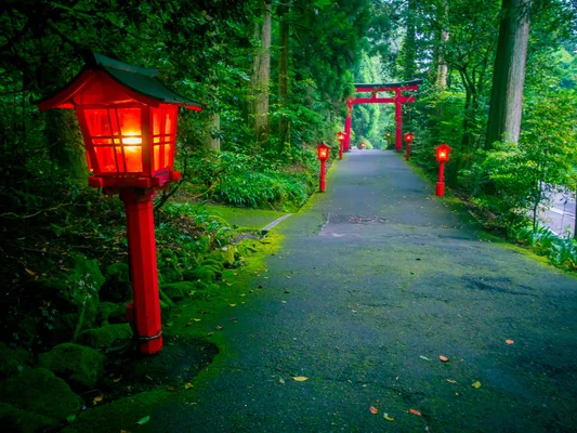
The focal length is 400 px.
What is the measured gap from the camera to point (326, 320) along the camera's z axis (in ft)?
13.2

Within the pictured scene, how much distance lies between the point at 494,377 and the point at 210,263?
3.74m

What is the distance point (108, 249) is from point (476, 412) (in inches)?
167

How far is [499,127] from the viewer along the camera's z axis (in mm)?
12317

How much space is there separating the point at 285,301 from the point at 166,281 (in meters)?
1.46

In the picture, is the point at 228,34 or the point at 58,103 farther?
the point at 228,34

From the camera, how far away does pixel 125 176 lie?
2870 mm

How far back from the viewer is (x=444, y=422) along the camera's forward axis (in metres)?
2.52

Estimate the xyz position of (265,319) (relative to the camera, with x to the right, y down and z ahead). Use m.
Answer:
(-0.23, 1.06, 4.05)

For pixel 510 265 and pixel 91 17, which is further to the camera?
pixel 510 265

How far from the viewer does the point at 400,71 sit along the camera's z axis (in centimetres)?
2441

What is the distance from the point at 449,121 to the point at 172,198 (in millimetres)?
15413

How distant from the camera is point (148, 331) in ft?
10.4

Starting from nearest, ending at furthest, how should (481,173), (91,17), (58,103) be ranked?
1. (58,103)
2. (91,17)
3. (481,173)

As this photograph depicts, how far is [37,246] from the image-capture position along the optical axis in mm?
4151

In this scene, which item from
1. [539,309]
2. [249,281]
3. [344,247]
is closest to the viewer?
[539,309]

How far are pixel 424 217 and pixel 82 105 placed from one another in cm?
1020

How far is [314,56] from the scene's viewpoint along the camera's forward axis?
54.6 feet

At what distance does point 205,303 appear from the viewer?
14.5 feet

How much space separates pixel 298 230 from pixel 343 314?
510 cm

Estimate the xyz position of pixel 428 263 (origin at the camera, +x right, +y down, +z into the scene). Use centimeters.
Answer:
(216, 73, 612)

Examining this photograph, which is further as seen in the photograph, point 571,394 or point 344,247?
point 344,247

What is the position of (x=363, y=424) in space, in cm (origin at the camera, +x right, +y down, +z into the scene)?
(47, 131, 249)
